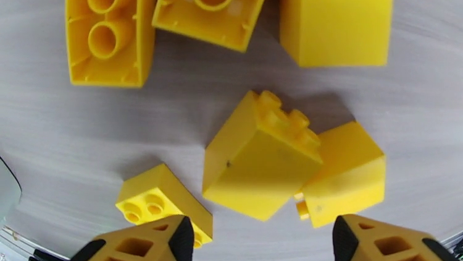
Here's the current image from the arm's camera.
If a tool must reach the long brick at [112, 4] from the side not facing the tall brick at [336, 0], is that left or right, from the camera's view?
Left
If you set aside whichever of the tall brick at [336, 0] and the small brick at [162, 203] is farther from the camera, is the small brick at [162, 203] what remains?
No
Pushing the long brick at [112, 4] from its right side in the image, would it travel toward the middle or the edge of the photo?
The edge
If the photo is revealed on screen with a downward wipe, which of the tall brick at [336, 0] or the tilted brick at [260, 156] shows up first?
The tall brick
After rotating the image a quarter turn to the right, would the tilted brick at [260, 156] sit below or above the small brick at [162, 203]?
Below
With one ping from a sonar on the camera, would it pick up the echo off the long brick at [112, 4] before the one off the small brick at [162, 203]?
Yes
